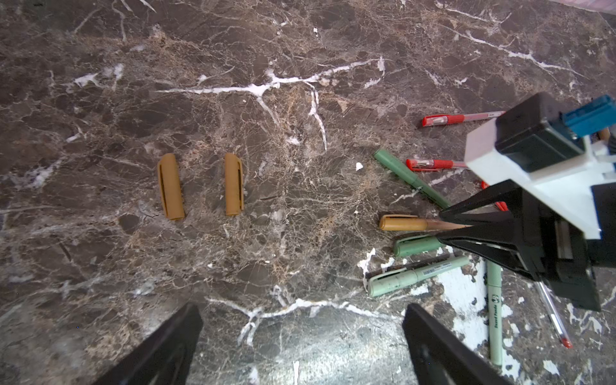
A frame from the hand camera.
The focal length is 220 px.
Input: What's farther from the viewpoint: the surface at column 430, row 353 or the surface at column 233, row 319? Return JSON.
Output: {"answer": "surface at column 233, row 319"}
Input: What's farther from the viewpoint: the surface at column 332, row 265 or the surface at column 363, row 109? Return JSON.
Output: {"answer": "surface at column 363, row 109"}
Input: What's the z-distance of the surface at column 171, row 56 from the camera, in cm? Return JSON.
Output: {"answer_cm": 23.0}
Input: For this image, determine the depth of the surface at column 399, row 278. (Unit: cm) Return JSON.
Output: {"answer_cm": 23.2}
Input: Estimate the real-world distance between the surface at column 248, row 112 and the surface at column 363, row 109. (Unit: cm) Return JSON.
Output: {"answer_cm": 14.3}
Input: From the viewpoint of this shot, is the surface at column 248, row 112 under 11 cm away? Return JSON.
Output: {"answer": false}
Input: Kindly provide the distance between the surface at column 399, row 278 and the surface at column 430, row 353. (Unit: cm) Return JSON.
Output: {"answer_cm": 17.1}
